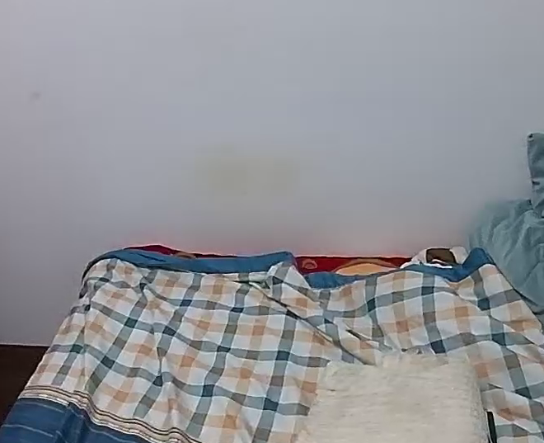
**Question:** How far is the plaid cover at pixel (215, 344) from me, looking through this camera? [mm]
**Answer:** 1121 millimetres

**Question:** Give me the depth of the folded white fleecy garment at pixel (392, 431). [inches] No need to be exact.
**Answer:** 30 inches

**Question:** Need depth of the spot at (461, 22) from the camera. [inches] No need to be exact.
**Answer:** 44 inches

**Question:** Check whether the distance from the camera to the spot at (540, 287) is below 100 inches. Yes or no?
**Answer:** yes

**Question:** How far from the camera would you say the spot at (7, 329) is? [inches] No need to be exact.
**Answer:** 70 inches

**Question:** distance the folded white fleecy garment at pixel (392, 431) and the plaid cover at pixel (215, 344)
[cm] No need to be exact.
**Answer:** 49 centimetres

